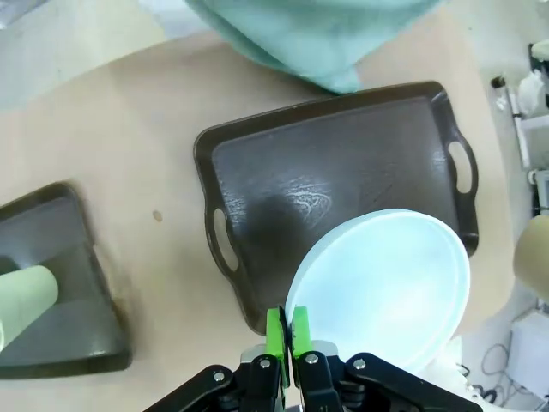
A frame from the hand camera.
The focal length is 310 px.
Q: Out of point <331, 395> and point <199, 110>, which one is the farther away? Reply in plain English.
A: Out of point <331, 395> and point <199, 110>, the one further from the camera is point <199, 110>.
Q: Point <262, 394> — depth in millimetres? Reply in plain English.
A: Seen from the camera, point <262, 394> lies at a depth of 87 mm.
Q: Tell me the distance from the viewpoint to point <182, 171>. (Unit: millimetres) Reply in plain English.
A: Point <182, 171> sits 399 mm from the camera.
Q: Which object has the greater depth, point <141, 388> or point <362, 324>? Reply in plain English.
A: Between point <141, 388> and point <362, 324>, the greater distance from the camera belongs to point <141, 388>.
